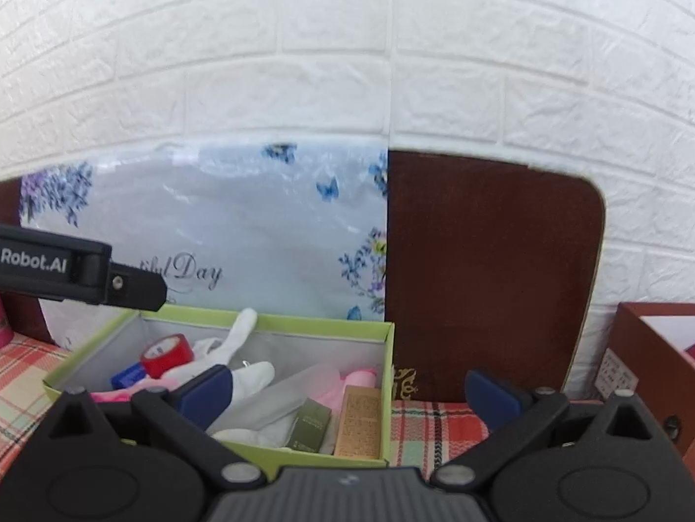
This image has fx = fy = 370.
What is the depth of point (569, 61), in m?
0.256
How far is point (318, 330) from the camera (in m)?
0.337
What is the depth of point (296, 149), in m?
0.301
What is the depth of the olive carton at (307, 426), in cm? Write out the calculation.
Actual size ≈ 2.5 cm
Edge pixels: (294, 421), (326, 433)
Size in pixels = sqrt((326 - 294)^2 + (433 - 421)^2) = 34 px
Distance from the camera = focal length * actual size / size in pixels = 370 * 2.5 / 34 = 27.2 cm
